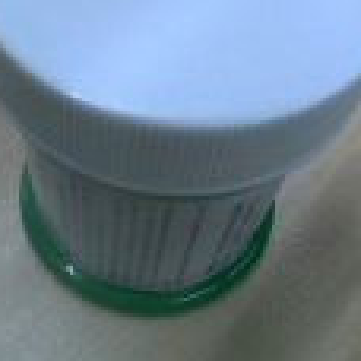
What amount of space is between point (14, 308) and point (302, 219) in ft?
0.15

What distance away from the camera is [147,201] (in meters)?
0.07

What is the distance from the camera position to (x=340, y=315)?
0.349 ft

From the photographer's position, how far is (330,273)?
10.9 centimetres

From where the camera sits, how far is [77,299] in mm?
102

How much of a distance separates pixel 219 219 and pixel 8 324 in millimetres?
41

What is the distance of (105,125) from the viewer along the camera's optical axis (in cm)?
5.5

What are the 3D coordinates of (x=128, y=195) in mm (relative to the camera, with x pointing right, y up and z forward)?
(-5, -1, 64)

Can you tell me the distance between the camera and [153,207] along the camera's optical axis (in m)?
0.07

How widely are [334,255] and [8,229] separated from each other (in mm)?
51

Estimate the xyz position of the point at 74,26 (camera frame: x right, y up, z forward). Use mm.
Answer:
(-9, 13, 57)

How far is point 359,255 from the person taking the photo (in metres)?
0.11

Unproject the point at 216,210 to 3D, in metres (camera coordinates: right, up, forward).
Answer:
(0.003, -0.003, 0.071)

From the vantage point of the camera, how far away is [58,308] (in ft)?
0.33

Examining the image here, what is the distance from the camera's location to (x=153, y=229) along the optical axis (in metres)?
0.07
